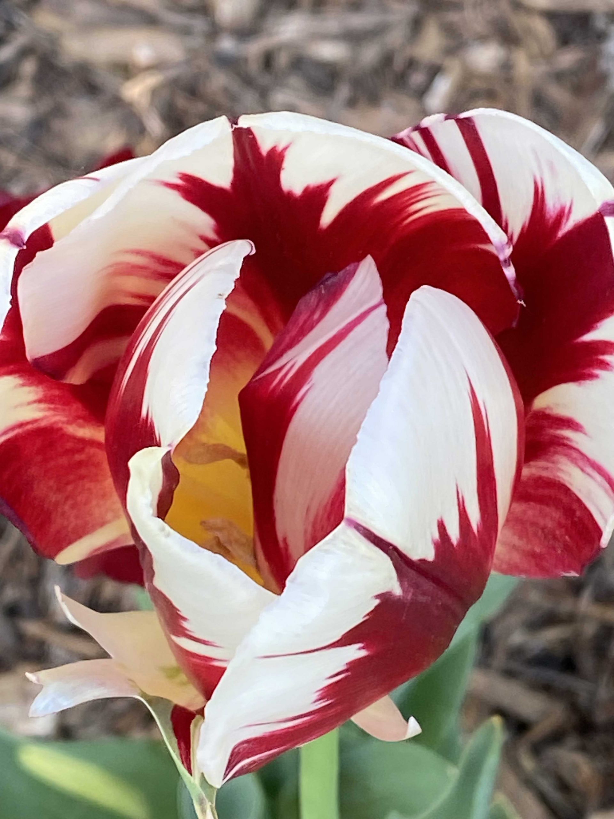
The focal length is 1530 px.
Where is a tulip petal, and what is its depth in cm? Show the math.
Location: (382, 550)
Edge pixels: (218, 783), (493, 345)
Size in the image = √((493 − 218)² + (783 − 345)²) = 517 px
True size ≈ 6.3 cm
Distance from the camera = focal length × true size ÷ size in the image = 1530 × 6.3 ÷ 517 = 18.6 cm
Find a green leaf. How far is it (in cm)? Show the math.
Location: (440, 697)
Edge pixels: (426, 746), (467, 630)
Size in the image = √((467 − 426)² + (746 − 630)²) = 123 px
True size ≈ 2.6 cm
Distance from the camera = focal length × true size ÷ size in the image = 1530 × 2.6 ÷ 123 = 32.3 cm
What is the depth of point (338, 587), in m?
0.175
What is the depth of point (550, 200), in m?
0.201
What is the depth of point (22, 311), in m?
0.207
